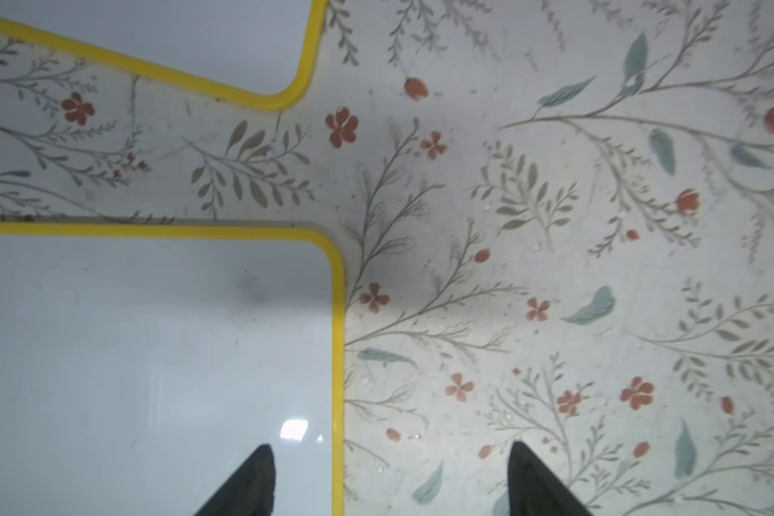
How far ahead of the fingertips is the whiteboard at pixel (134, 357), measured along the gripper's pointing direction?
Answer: Approximately 6.6 centimeters.
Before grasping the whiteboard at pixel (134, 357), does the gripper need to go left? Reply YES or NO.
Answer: YES
